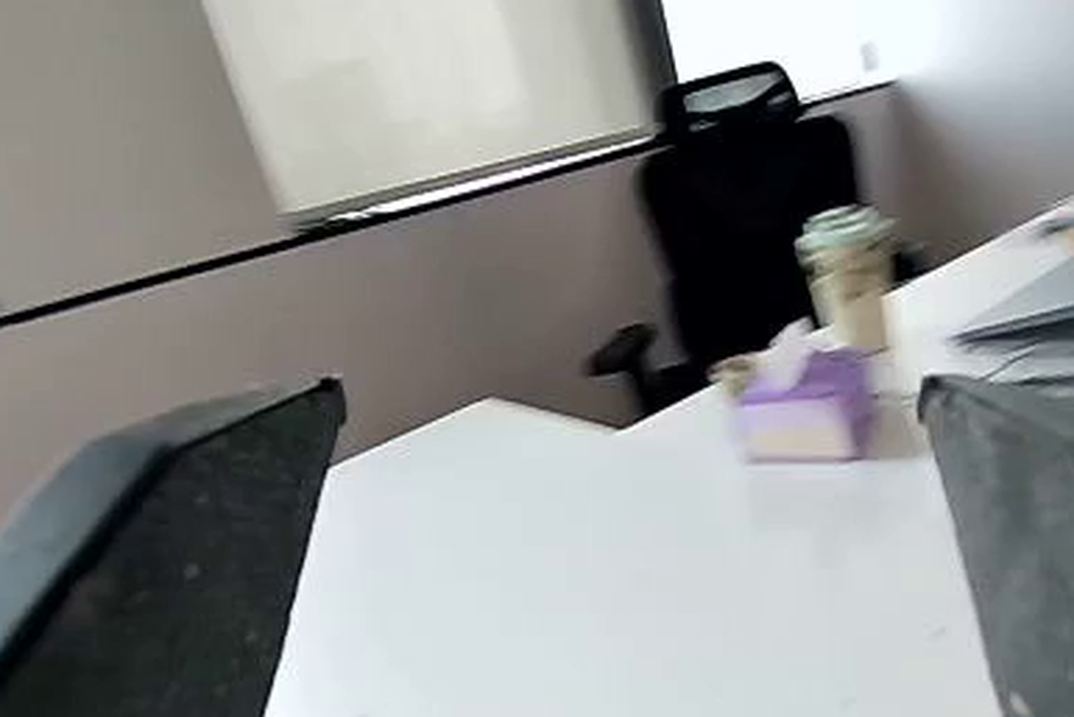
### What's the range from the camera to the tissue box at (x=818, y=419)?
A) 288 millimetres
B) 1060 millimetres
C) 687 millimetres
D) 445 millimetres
C) 687 millimetres

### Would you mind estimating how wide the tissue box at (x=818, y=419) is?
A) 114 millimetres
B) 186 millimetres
A) 114 millimetres

